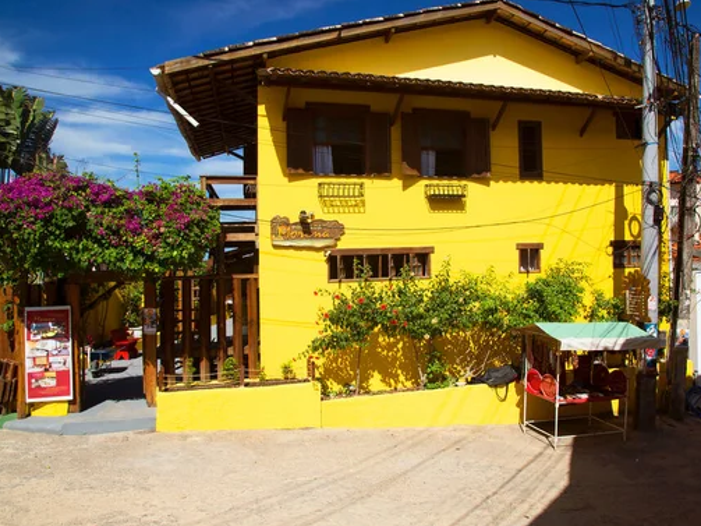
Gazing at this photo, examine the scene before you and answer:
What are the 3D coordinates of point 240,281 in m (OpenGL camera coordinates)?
(-2.14, -0.35, -10.50)

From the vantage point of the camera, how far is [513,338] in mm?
11633

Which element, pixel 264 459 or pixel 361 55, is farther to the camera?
pixel 361 55

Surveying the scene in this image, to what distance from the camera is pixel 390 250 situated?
1122 cm

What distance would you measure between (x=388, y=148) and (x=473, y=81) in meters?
2.82

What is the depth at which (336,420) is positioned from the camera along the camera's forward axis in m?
9.81

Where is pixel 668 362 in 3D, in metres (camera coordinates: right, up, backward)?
(6.50, -2.02, -10.89)

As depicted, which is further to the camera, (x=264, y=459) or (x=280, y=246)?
(x=280, y=246)

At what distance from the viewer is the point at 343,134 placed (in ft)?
37.0

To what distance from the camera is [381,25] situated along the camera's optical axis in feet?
36.5

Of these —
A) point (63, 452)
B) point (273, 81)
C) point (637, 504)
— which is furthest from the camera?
point (273, 81)

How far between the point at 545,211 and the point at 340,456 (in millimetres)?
7378

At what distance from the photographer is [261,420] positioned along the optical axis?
947 cm

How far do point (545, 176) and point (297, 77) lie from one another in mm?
6167

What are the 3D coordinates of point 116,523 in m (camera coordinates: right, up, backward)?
(-2.60, -2.89, -6.04)

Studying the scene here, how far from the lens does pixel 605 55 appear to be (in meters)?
12.5

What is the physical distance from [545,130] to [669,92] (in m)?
2.58

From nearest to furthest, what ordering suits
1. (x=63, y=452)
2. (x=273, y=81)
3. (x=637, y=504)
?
(x=637, y=504)
(x=63, y=452)
(x=273, y=81)

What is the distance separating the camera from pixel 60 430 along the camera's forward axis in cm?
904

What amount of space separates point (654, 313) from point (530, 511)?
5.99 m

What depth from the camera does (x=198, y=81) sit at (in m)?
11.1

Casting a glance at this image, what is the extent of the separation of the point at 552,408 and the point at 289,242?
624cm

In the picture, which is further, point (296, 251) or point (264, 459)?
point (296, 251)
